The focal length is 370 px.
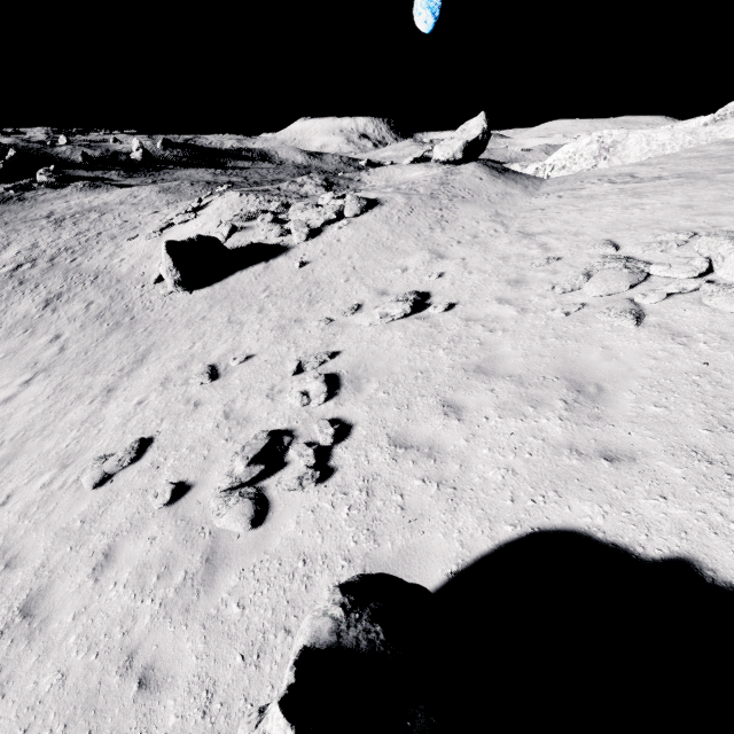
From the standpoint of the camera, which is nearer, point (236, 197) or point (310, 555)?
point (310, 555)

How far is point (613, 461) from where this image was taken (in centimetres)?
460

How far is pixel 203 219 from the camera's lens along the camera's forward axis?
2369 centimetres

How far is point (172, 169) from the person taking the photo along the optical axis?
254 feet

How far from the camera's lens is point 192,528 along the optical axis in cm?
577

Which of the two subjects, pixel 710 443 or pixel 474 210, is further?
pixel 474 210

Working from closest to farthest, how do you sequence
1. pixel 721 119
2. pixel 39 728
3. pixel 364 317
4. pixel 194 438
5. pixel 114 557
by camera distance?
pixel 39 728, pixel 114 557, pixel 194 438, pixel 364 317, pixel 721 119

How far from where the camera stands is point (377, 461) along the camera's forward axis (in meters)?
5.83

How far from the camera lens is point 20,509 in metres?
7.46

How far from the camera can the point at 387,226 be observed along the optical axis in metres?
17.5

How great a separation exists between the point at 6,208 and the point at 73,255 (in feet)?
83.6

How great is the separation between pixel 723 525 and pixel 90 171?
3647 inches

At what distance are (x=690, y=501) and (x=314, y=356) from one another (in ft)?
23.9

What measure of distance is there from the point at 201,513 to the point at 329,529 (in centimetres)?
238

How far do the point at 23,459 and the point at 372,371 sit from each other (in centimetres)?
896

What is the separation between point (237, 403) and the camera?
28.0 feet

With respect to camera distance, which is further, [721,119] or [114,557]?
[721,119]

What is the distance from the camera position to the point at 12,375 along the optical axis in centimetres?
1390

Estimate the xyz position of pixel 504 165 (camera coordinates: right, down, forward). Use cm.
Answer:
(914, -1342, 2447)

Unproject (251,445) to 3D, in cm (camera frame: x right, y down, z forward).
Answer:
(-208, 142, 662)

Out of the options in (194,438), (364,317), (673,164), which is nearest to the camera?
(194,438)

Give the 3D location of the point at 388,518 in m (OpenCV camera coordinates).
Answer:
(0.28, 2.03, 4.91)

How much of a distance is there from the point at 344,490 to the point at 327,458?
814mm
